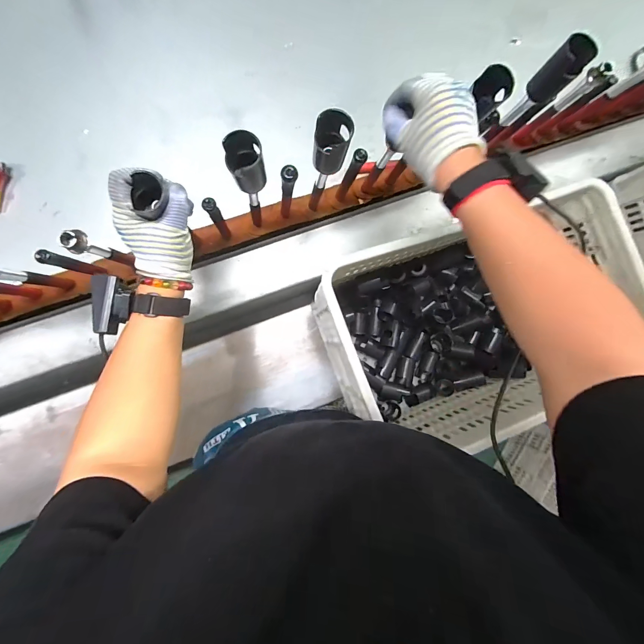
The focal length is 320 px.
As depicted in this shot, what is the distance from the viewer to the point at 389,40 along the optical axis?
64.0 centimetres

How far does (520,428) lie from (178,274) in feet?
1.697

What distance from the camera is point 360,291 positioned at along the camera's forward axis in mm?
657

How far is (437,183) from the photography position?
342 mm

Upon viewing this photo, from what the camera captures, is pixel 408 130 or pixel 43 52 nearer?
pixel 408 130

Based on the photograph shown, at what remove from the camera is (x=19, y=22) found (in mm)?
531

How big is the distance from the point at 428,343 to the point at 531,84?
497 millimetres

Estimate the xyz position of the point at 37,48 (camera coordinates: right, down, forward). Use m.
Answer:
(-0.498, -0.476, 0.537)

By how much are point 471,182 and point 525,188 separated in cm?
6.4

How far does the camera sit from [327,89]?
646mm

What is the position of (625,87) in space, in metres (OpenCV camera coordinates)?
(0.493, -0.383, 0.529)

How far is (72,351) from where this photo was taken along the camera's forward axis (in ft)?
1.808

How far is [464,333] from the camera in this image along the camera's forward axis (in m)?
0.774

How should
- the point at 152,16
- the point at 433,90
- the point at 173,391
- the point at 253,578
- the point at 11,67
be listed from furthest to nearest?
the point at 152,16, the point at 11,67, the point at 173,391, the point at 433,90, the point at 253,578

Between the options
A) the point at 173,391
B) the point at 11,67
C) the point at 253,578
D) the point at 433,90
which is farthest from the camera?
the point at 11,67

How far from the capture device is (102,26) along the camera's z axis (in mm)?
570

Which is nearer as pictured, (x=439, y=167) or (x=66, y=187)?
(x=439, y=167)

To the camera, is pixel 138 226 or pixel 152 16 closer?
pixel 138 226

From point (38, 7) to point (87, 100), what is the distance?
169 millimetres

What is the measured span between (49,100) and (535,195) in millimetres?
773

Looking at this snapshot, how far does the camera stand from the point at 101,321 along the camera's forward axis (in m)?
0.364

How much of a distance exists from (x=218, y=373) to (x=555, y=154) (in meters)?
0.868

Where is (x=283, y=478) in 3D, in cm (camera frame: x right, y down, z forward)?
(-3.5, 13.6, 28.1)
